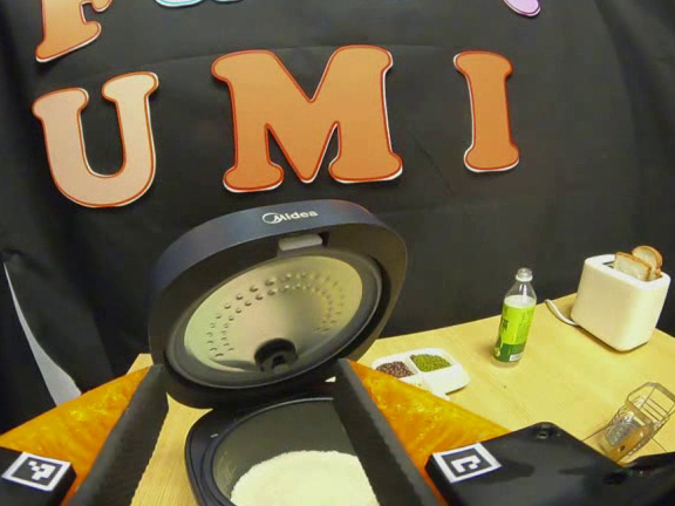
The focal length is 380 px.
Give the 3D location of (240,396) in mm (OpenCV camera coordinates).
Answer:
(-90, 171, 353)

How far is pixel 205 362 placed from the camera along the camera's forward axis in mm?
319

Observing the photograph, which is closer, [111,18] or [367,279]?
[367,279]

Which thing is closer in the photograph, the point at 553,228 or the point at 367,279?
the point at 367,279

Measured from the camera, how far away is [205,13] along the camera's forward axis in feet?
1.90

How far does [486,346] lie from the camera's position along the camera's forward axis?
739 mm

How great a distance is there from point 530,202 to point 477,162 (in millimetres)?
177

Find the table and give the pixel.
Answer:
(565, 375)

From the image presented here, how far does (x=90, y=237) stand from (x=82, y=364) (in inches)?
20.58

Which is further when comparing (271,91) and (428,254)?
(428,254)

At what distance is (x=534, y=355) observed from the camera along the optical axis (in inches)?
26.41

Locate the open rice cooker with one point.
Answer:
[295, 486]

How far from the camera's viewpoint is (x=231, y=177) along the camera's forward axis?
682 mm

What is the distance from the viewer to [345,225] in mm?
250

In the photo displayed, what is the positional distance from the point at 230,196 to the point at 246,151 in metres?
0.10

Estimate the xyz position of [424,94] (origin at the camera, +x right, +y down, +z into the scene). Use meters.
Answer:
(0.199, -0.357, 0.699)

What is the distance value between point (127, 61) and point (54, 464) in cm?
81.6

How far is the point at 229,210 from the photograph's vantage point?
0.71m

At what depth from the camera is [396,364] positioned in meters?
0.69
